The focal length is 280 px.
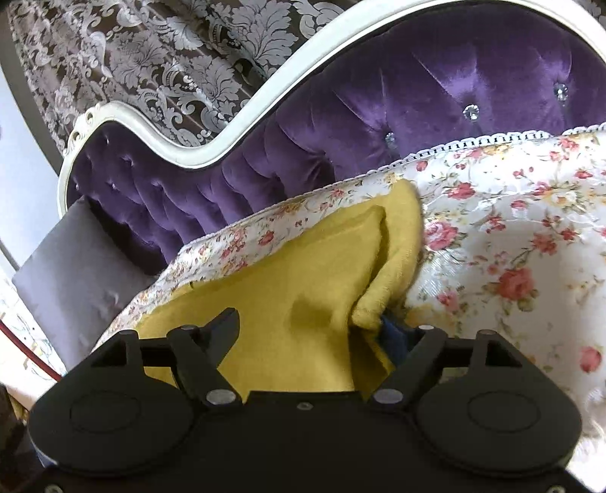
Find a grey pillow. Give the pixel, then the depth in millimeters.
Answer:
(75, 273), 513 millimeters

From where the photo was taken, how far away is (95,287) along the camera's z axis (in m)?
0.528

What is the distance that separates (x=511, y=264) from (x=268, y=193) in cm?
34.3

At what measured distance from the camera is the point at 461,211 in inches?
6.56

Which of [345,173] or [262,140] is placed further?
[262,140]

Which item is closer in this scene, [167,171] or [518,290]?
[518,290]

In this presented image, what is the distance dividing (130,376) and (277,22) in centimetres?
36.5

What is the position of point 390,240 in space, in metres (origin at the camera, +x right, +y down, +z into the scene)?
(0.055, -0.004, 0.173)

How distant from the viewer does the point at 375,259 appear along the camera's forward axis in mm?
160

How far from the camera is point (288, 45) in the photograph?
0.941ft

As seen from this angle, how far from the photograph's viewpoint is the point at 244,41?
0.981ft

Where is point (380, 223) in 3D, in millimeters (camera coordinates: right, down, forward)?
(53, -16, 189)

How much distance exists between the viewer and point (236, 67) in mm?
359

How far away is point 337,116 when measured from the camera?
0.273 m

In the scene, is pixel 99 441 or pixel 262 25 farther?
pixel 262 25

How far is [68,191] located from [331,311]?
2.924ft

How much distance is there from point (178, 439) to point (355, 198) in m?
0.248

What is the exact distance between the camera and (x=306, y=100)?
0.949 ft
